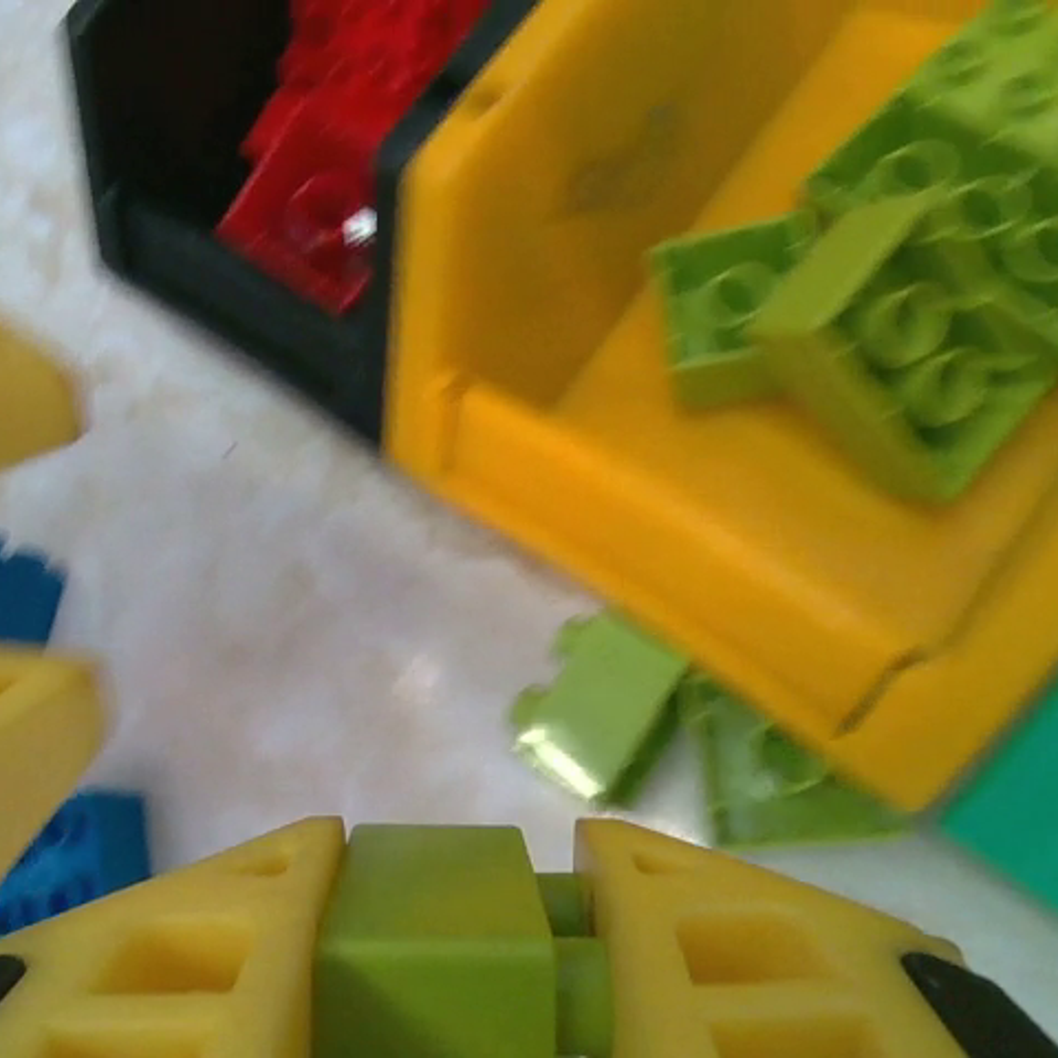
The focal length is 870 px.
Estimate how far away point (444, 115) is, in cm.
15.1
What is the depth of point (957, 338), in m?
0.159
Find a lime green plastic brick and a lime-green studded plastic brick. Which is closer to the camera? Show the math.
Lime green plastic brick: pixel (596, 728), depth ≈ 15.5 cm
Lime-green studded plastic brick: pixel (715, 281), depth ≈ 18.1 cm
Compare the depths: 15.5 < 18.1
Closer: lime green plastic brick
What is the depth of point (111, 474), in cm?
26.0
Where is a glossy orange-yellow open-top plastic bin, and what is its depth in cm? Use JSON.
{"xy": [900, 695], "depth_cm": 12.7}
